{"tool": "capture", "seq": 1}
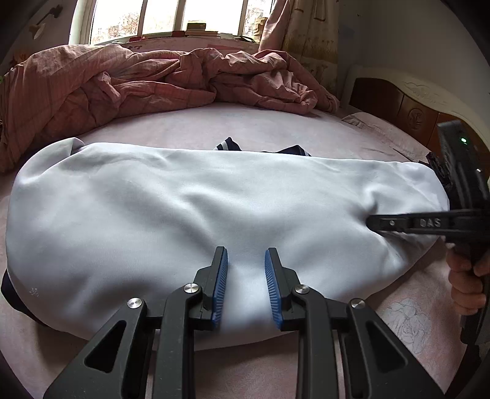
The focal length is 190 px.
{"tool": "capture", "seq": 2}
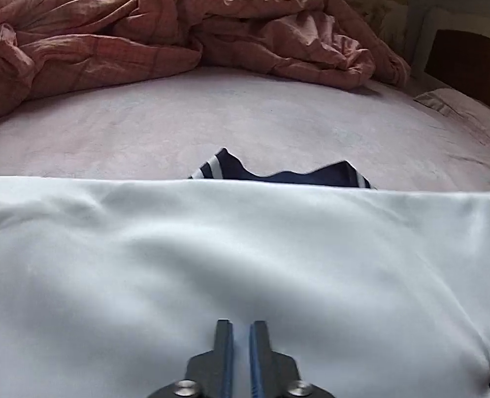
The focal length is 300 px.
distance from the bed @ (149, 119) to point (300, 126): 0.200 metres
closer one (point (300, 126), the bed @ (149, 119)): the bed @ (149, 119)
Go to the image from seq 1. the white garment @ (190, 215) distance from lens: 0.134 metres
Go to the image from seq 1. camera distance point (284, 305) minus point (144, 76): -0.351 metres
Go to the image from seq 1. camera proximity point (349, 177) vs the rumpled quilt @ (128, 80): point (349, 177)
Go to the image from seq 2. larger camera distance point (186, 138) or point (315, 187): point (186, 138)
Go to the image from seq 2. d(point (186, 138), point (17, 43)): 0.352 metres
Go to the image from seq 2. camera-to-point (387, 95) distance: 0.736 metres
